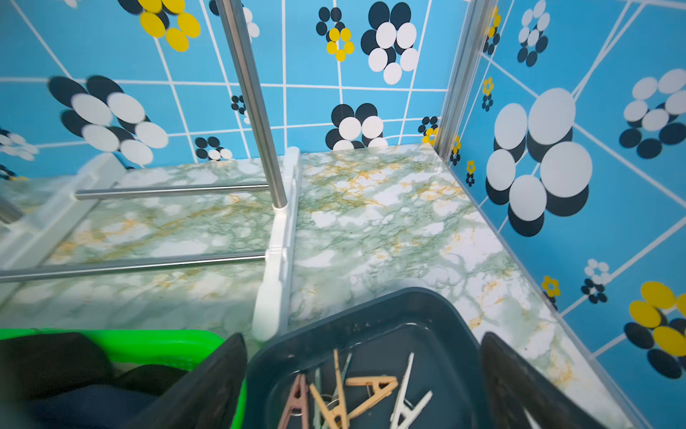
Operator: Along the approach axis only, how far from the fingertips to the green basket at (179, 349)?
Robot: Close to 79 mm.
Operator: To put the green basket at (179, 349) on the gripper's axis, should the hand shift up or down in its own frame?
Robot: Move the gripper down.
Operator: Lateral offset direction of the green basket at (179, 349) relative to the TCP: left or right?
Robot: Left!
